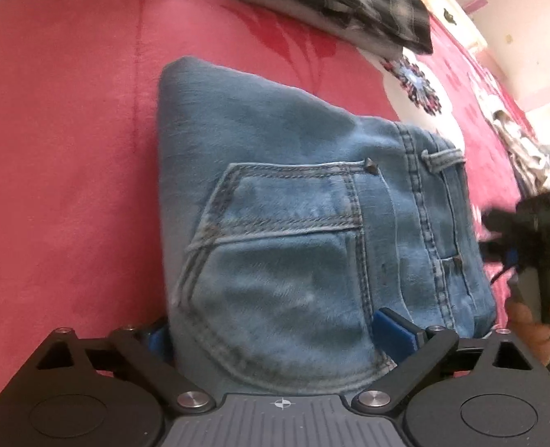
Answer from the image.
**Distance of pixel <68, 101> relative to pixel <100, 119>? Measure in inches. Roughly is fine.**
1 inch

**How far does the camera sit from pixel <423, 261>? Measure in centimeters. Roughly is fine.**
17 centimeters

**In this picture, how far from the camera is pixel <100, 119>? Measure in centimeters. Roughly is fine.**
13 centimeters

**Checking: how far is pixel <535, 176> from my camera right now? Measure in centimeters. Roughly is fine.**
58 centimeters

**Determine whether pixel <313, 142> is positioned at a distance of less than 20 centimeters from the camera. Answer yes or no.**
Yes

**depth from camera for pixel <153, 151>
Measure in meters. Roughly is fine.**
0.14 meters

